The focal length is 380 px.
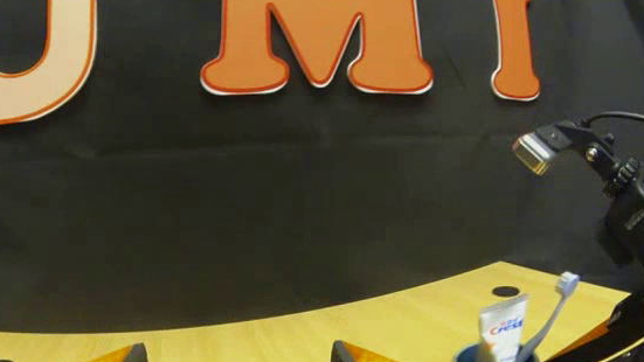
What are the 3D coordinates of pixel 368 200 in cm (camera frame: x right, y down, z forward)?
(7.6, 3.5, 60.1)

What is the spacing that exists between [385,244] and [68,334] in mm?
562

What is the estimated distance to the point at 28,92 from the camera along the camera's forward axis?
35.2 cm

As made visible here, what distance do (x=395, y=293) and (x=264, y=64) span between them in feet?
1.691

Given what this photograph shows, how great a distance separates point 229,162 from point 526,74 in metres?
0.632

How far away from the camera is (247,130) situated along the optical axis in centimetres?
49.3

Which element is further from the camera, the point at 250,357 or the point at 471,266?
the point at 471,266

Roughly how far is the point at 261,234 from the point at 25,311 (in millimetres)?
407

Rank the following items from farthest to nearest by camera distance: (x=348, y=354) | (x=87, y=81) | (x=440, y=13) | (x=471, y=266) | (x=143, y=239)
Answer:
(x=471, y=266), (x=440, y=13), (x=143, y=239), (x=87, y=81), (x=348, y=354)

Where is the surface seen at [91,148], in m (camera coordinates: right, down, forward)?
(-0.290, -0.049, 0.411)

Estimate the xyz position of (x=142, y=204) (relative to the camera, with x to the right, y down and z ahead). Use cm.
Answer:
(-23.9, 3.6, 45.7)

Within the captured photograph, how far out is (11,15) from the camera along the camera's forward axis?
0.326 m

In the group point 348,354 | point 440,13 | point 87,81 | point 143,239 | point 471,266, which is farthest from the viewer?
point 471,266

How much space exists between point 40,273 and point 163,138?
0.297 metres

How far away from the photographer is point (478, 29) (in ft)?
2.059

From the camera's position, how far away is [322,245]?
58.6cm

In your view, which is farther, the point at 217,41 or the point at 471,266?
the point at 471,266

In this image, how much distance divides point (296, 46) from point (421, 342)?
1.736ft

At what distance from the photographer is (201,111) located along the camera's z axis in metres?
0.459

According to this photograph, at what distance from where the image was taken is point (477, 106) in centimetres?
65.6

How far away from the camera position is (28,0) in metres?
0.333

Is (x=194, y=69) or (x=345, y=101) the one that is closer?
(x=194, y=69)

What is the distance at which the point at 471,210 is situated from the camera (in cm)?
70.1
